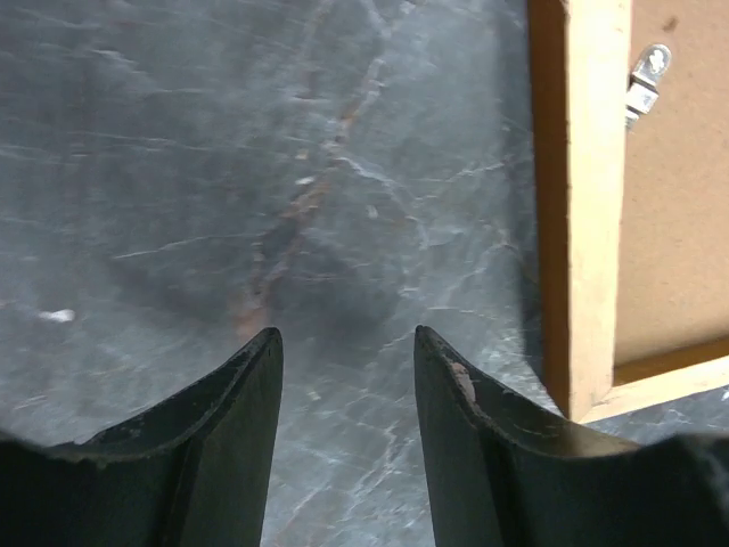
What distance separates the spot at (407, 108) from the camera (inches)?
5.2

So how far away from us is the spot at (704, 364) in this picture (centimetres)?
17.2

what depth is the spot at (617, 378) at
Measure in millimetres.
172

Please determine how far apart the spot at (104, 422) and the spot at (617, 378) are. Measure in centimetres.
17.9

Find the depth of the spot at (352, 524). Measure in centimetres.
21.6

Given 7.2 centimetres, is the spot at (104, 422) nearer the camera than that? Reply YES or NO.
NO

